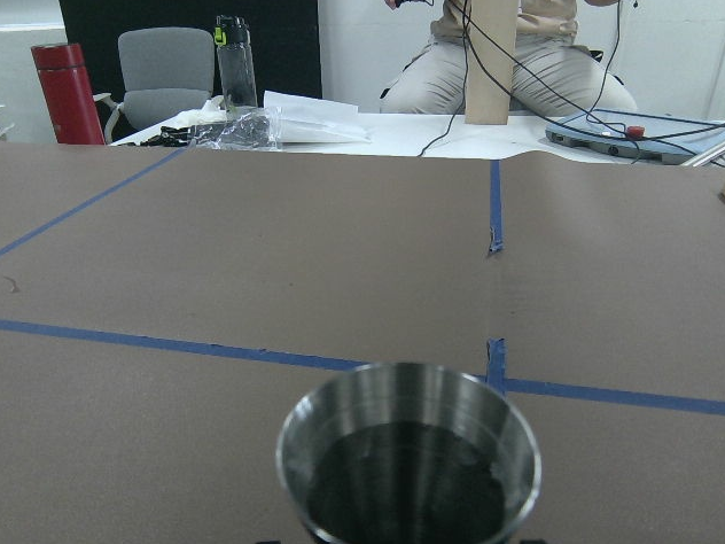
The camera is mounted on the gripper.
Input: Estimate how far from the lens the surface at 337,222 is. (Unit: inches) Reply in plain English.
Output: 19.0 in, roughly.
Input: What depth does the camera see the surface at 642,142 at (inches)? Reply in plain English.
Output: About 36.3 in from the camera.
Input: What depth would a depth sensor at the camera report for the surface at 644,387 (inches)? Reply in plain English.
Output: Roughly 11.0 in from the viewpoint.
